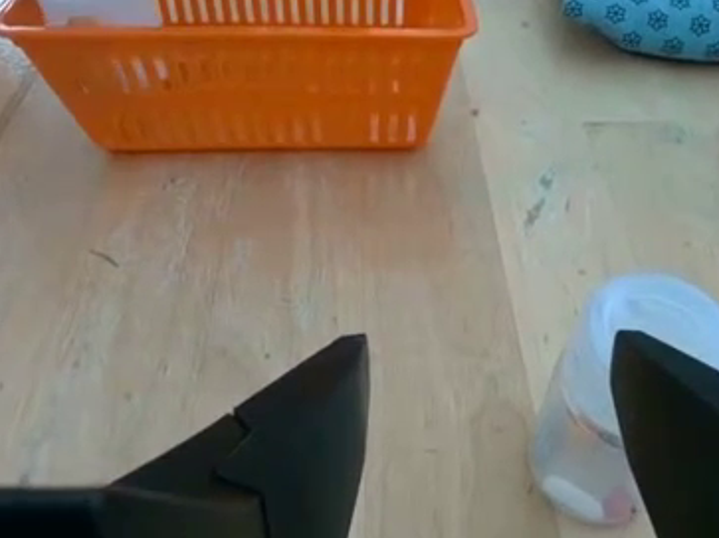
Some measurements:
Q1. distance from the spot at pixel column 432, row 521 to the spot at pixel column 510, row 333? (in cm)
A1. 6.1 cm

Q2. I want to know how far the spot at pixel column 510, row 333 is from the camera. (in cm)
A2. 19.0 cm

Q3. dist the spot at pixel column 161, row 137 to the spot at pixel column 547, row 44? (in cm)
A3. 18.5 cm

